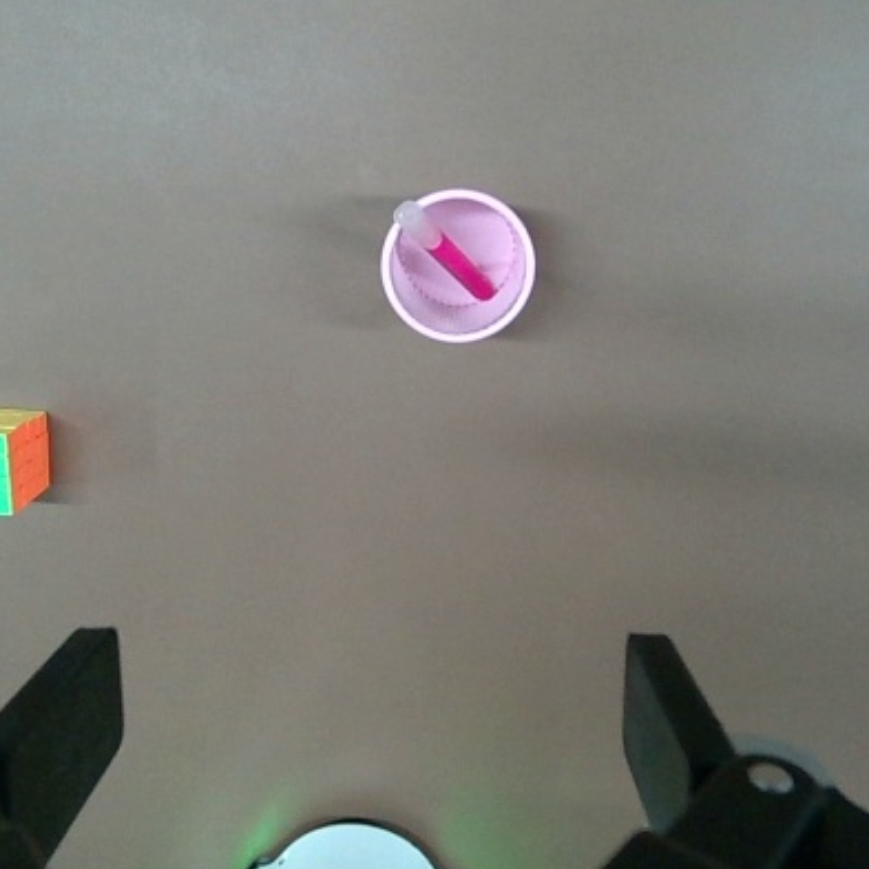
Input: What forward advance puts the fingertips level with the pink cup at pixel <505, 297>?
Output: 39.1 cm
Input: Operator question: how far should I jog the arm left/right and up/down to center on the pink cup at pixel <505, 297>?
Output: 6.0 cm right, 6.9 cm up
